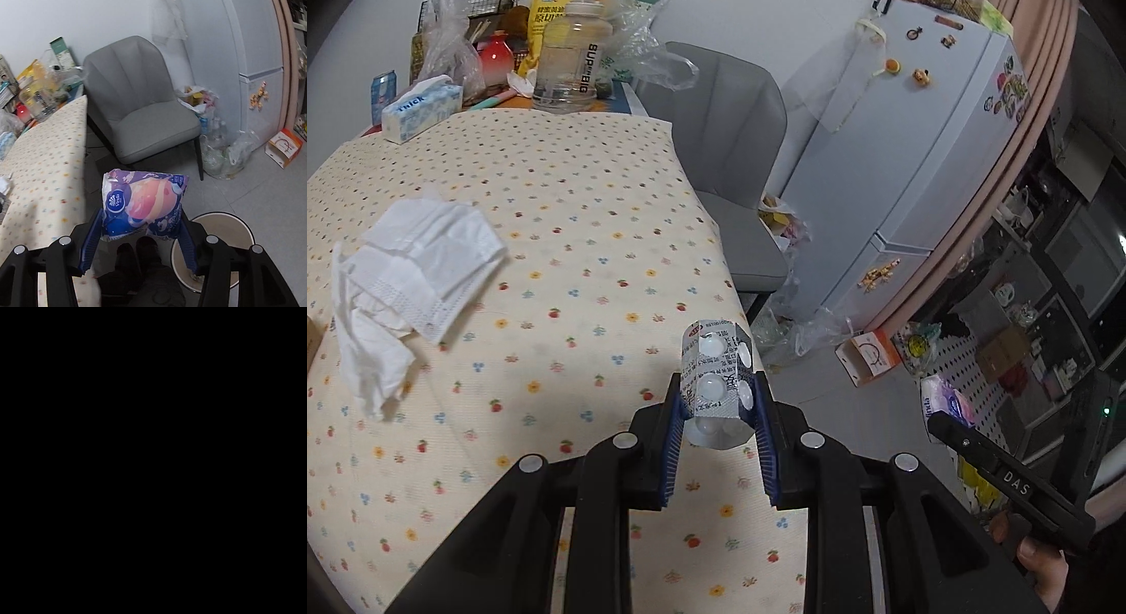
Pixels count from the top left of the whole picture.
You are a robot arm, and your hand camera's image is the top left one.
Q: Which is farther from the spot the photo was taken from, the purple Vinda tissue wrapper at (145, 203) or the grey chair at (137, 100)?
A: The grey chair.
Q: Which is farther from the spot the photo was taken from, point (39, 136) or the round bin at (240, 224)?
A: Point (39, 136).
Q: Which is farther from the spot the photo was taken from, point (4, 156) or point (92, 33)?
A: Point (92, 33).
Q: Which is farther from the spot the photo was taken from, point (53, 79) or point (265, 129)?
A: Point (265, 129).
Q: Which is farther from the spot the photo was taken from, point (237, 264) or point (130, 141)?
A: Point (130, 141).
